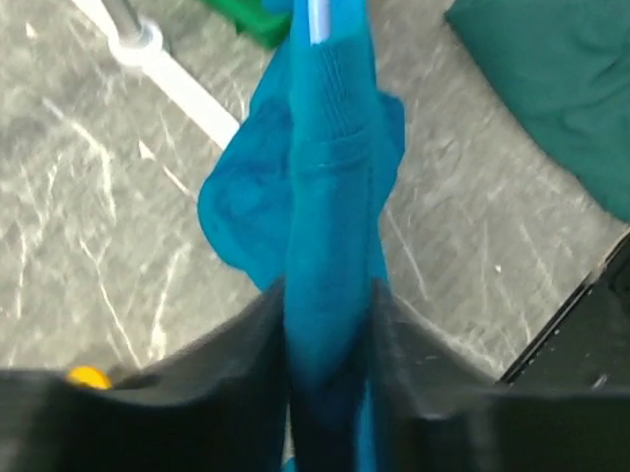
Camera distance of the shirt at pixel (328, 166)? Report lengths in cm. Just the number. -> 10.5
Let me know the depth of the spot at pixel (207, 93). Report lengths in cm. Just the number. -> 55.6
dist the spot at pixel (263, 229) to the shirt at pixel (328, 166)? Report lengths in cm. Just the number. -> 38.8
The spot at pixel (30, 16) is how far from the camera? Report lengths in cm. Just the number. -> 59.9
